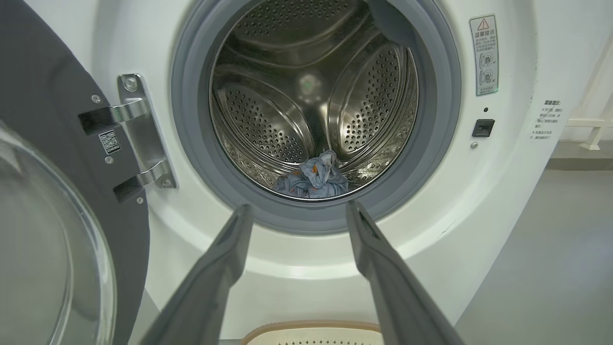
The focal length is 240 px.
[INFO] the steel drum seen at [311, 95] distance from viewpoint: 23.6 inches.
[INFO] the warning label seen at [484, 55] depth (from camera): 9.5 inches.
[INFO] farther item, pixel [460, 265] vs the washing machine door seen at [42, 95]: Pixel [460, 265].
